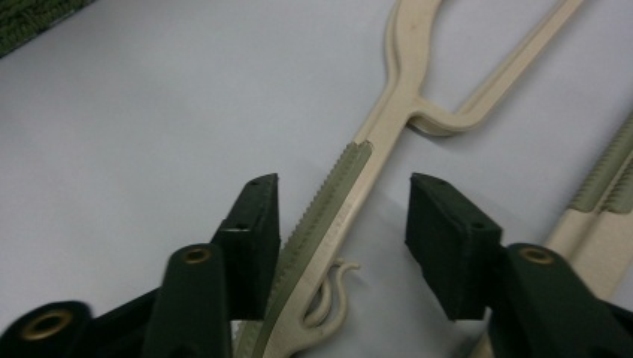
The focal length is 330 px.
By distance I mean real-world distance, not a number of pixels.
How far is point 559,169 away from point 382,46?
3.55 inches

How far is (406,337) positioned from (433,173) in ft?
0.191

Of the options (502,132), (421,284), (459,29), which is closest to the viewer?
(421,284)

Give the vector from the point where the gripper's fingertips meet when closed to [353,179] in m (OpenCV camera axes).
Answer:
(0.005, -0.006, 0.009)

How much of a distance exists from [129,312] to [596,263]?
12.4cm

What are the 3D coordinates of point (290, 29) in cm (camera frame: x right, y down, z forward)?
(-1.3, -7.8, 16.9)

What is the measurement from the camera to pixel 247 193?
0.283ft

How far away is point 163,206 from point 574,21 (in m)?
0.198

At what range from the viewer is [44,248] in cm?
12.9

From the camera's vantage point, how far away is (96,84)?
169mm

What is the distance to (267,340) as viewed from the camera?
100 millimetres

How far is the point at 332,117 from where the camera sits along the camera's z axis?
0.459 feet

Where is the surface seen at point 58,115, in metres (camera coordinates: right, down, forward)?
(-0.129, -0.032, 0.162)

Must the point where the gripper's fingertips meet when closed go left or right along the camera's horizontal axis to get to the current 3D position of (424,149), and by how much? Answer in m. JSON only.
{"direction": "right", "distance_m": 0.034}

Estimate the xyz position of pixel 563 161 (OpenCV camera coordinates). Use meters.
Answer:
(0.091, -0.006, 0.118)

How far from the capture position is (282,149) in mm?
136

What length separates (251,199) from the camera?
0.272ft

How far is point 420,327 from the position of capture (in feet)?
0.329

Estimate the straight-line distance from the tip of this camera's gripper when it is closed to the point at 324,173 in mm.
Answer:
19

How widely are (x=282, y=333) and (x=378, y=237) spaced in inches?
1.75

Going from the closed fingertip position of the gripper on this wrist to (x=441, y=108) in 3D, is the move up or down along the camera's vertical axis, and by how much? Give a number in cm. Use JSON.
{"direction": "up", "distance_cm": 3.5}

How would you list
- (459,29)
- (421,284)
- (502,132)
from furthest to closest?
(459,29) > (502,132) > (421,284)

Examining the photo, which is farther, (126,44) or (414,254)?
(126,44)

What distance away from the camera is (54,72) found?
177 mm

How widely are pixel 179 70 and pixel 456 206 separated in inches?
5.89

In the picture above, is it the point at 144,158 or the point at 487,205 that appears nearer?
the point at 487,205

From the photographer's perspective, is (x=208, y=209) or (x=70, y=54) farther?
(x=70, y=54)
